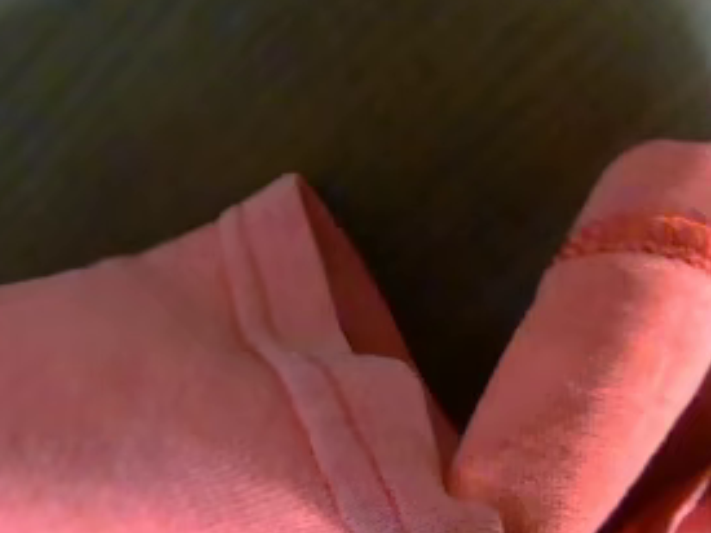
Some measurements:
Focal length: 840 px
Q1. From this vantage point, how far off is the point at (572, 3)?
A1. 15.8 cm

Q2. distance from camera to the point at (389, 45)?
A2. 16.3 cm

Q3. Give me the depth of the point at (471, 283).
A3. 18.5 cm

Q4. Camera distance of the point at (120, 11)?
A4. 16.2 cm

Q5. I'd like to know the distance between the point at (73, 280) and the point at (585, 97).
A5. 10.7 cm

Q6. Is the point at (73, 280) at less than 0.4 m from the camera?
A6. yes

